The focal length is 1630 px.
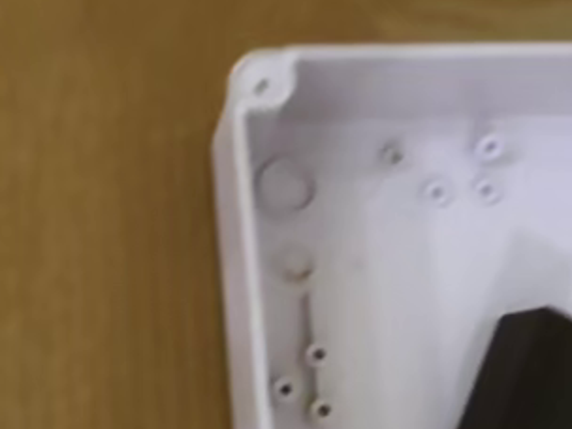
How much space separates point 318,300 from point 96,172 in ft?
0.16

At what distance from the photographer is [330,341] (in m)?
0.29

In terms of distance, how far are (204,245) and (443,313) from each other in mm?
46

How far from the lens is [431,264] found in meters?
0.30

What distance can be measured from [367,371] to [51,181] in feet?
0.22

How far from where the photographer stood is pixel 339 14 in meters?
0.32

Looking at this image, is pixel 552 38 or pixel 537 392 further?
pixel 552 38

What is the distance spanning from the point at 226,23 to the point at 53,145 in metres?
0.04

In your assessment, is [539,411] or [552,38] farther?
[552,38]

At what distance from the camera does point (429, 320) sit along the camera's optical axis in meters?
0.30

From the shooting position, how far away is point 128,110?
0.999 ft

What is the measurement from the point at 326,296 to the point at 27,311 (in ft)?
0.18

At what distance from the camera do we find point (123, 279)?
0.29 meters

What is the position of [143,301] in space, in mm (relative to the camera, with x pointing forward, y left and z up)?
(291, 26, -16)

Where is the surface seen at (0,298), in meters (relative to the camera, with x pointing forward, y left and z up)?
(0.288, 0.051, -0.015)

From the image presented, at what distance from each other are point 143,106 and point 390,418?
2.96 inches

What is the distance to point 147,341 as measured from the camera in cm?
28.8

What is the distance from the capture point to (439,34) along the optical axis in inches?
12.76

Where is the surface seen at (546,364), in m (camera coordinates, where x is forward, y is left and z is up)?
(0.277, -0.045, -0.026)

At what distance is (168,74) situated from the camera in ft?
1.01
